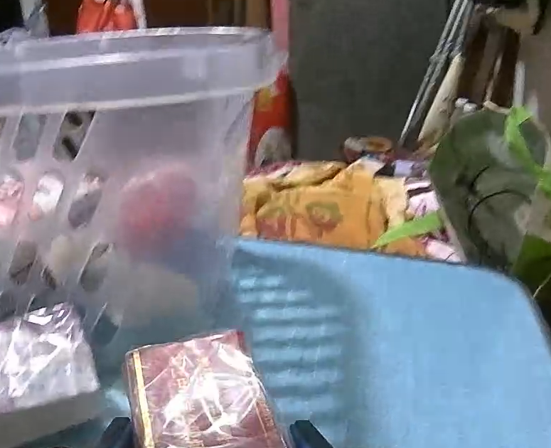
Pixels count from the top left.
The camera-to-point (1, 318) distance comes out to 21.2 cm.
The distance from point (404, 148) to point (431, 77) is 30.1 cm.
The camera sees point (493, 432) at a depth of 18.7 cm.
